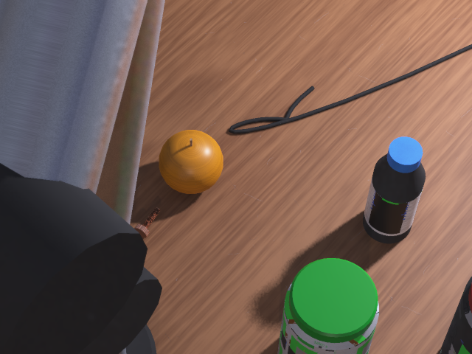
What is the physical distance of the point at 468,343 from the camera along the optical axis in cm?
103.9

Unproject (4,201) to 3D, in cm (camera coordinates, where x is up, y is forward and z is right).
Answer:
(-1.1, 58.4, -10.7)

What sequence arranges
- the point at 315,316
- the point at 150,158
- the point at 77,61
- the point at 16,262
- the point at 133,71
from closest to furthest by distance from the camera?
the point at 16,262, the point at 77,61, the point at 133,71, the point at 315,316, the point at 150,158

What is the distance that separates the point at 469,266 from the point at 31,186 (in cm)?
68.9

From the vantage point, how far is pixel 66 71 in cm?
60.8

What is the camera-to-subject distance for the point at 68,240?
1.883ft

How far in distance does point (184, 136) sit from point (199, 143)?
1.7cm

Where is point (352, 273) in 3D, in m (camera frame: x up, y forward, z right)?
(-0.081, 1.050, 0.097)

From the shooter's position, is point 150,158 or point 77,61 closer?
point 77,61

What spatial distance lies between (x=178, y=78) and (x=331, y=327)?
0.385 metres

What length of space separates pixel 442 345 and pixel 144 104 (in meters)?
0.454

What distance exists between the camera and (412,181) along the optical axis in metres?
1.128

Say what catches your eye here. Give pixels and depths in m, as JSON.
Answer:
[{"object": "bolt", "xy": [147, 223], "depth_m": 1.201}, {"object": "jar", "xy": [329, 310], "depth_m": 1.032}]

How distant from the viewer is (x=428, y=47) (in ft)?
4.387

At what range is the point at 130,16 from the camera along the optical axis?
631mm

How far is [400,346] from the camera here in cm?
115.1

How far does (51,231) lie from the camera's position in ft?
1.889

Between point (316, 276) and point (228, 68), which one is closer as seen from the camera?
point (316, 276)
